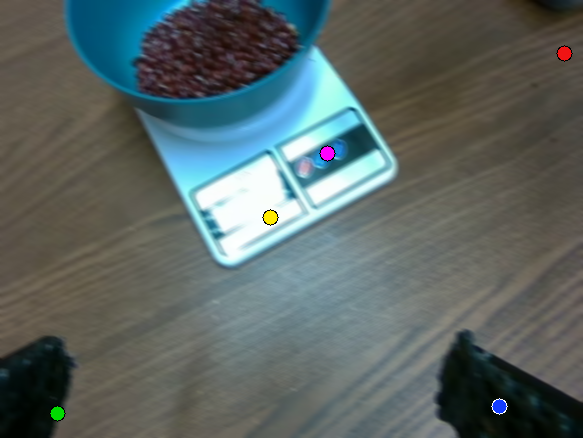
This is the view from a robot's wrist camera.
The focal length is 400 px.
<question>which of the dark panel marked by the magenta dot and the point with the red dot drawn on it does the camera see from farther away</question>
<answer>the point with the red dot drawn on it</answer>
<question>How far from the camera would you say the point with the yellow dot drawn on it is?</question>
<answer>286 millimetres</answer>
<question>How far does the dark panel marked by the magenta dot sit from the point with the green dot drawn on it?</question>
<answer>244 millimetres</answer>
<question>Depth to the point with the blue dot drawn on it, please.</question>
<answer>78 millimetres</answer>
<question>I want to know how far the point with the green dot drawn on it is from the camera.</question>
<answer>88 millimetres</answer>
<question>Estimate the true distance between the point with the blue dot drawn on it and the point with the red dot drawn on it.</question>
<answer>373 millimetres</answer>
